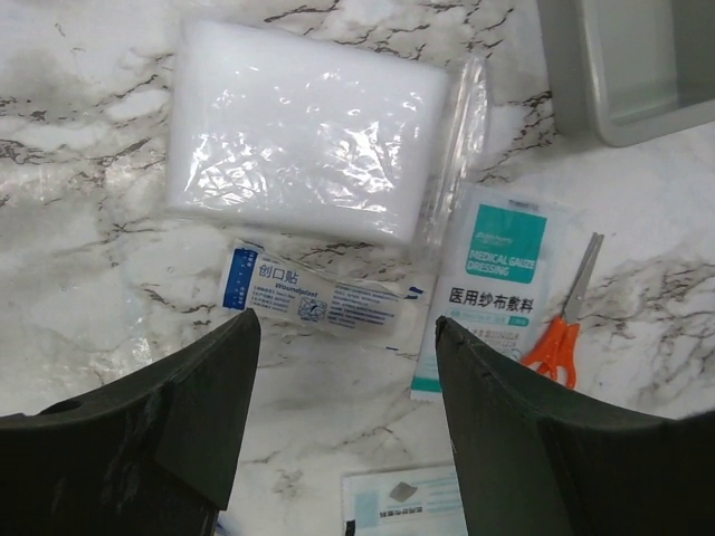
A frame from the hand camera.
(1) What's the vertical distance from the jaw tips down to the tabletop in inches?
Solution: ~1.8 inches
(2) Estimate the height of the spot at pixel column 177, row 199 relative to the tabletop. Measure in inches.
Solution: ~0.7 inches
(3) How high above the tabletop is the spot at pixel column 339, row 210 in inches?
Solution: ~0.9 inches
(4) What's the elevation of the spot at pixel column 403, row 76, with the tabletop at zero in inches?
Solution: ~0.9 inches
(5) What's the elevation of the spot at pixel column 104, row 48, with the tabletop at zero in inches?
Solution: ~0.0 inches
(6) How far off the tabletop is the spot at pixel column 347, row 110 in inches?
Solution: ~0.9 inches
